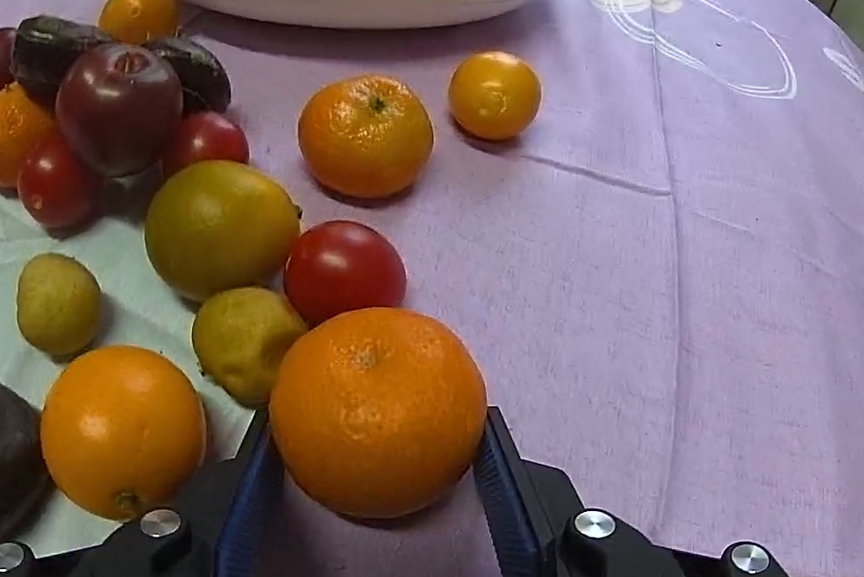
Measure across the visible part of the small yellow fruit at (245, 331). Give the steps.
Actual span ≈ 2.5 cm
Edges: (217, 382), (269, 289)
Span in the image = √((269 - 217)² + (382 - 289)²) = 107 px
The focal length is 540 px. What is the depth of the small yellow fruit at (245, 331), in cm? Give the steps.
Distance from the camera = focal length · actual span / span in the image = 540 · 2.5 / 107 = 12.6 cm
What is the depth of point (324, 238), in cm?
13.2
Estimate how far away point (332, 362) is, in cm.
10.3
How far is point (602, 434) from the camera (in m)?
0.133
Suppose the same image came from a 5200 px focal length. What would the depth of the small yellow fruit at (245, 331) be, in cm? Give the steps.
Distance from the camera = focal length · actual span / span in the image = 5200 · 2.5 / 107 = 121.5 cm
